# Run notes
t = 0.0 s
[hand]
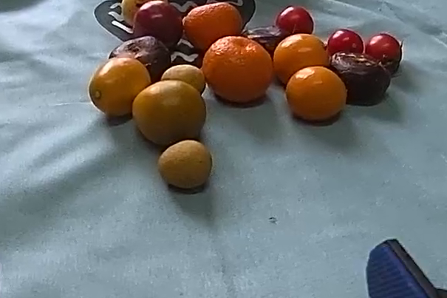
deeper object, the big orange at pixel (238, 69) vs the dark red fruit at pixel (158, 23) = dark red fruit
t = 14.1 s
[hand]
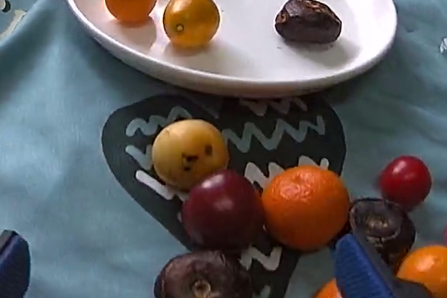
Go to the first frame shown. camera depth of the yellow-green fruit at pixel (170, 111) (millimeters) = 253
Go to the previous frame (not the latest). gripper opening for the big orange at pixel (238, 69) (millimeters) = 46
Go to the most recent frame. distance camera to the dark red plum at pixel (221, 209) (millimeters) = 203
